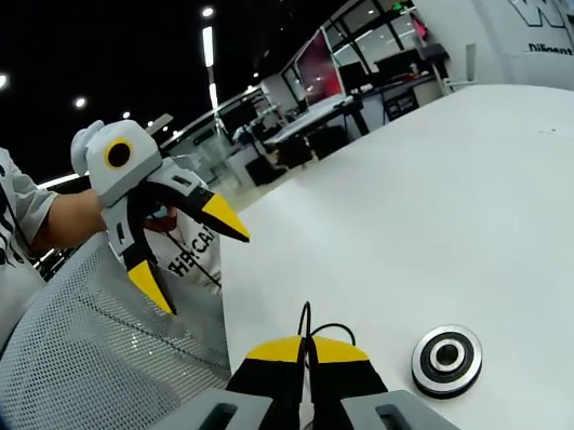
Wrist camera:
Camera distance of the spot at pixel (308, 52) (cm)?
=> 59.1 cm
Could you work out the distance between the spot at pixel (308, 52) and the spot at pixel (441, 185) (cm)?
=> 61.5 cm
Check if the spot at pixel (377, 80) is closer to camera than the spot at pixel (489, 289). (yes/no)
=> no
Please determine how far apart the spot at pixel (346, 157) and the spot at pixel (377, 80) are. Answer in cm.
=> 201.5 cm
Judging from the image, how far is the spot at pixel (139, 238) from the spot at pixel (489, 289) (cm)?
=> 27.9 cm
